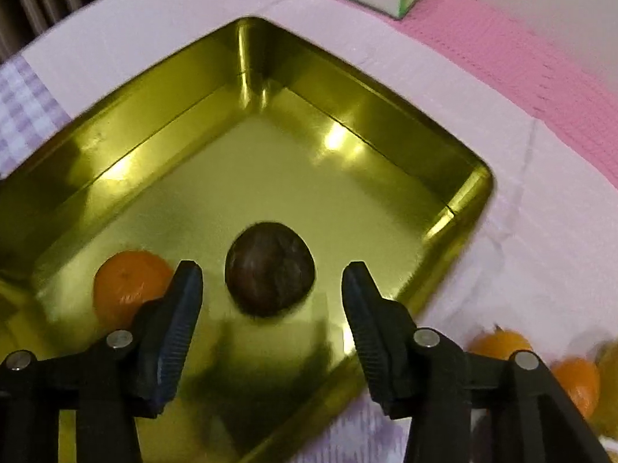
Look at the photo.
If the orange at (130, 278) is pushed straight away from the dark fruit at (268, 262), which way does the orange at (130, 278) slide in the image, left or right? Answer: left
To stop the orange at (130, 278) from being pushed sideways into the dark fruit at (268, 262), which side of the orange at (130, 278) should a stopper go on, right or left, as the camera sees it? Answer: right
